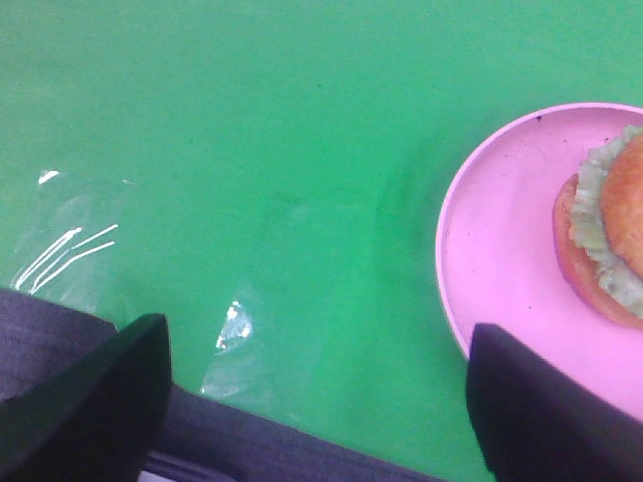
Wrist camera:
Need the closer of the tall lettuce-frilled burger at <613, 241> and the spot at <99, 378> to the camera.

the spot at <99, 378>

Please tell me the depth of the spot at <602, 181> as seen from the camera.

0.264 m

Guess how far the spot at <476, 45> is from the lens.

0.347 m

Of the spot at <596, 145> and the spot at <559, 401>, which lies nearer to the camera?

the spot at <559, 401>

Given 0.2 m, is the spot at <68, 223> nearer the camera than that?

no

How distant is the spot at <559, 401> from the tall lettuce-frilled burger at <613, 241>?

0.191 m

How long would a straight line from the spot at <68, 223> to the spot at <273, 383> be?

0.157 m

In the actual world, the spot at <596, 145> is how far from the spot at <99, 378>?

0.326 m

